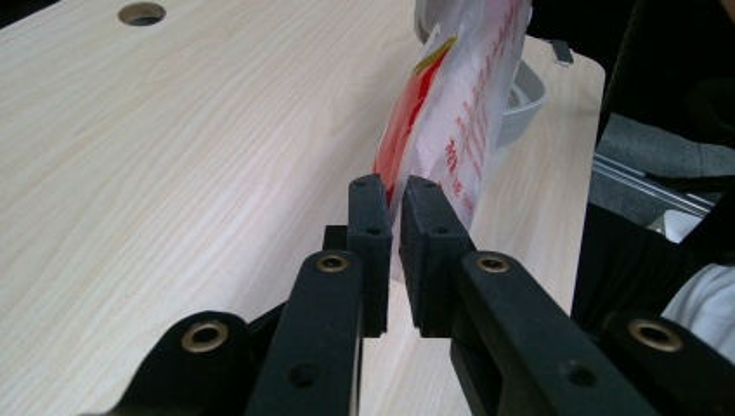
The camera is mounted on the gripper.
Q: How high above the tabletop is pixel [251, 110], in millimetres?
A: 0mm
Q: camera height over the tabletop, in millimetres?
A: 261mm
